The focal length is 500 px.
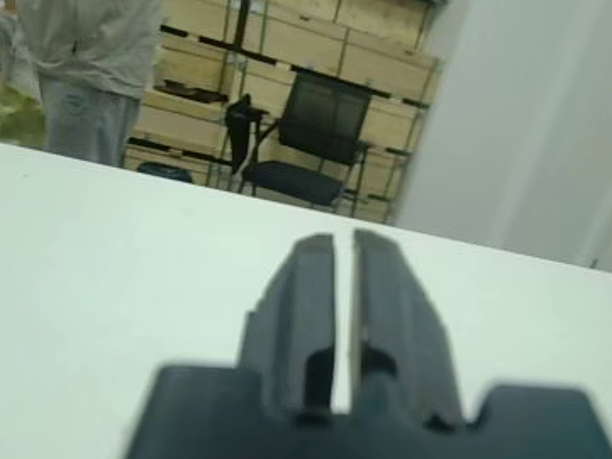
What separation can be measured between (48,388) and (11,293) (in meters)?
0.097

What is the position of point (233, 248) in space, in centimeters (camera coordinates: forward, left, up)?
(45.9, 6.6, -1.7)

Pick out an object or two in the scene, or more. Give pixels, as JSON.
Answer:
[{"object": "person", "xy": [94, 0]}]

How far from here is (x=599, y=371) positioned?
1.257 ft

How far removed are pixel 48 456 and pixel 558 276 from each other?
1.906 feet

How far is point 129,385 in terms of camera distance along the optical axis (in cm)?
25.8

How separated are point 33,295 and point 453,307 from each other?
32.8cm

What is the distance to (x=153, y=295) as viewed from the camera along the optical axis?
348 mm

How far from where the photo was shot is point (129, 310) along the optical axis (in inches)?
12.79

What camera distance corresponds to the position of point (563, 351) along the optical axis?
1.333 feet

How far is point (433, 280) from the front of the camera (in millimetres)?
495

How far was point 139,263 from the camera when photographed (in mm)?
392

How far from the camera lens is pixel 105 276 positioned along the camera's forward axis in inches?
14.15

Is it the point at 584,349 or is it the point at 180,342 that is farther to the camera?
the point at 584,349

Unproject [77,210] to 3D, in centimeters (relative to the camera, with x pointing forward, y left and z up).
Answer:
(45.6, 19.9, 1.5)

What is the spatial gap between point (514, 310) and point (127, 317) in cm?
34.6
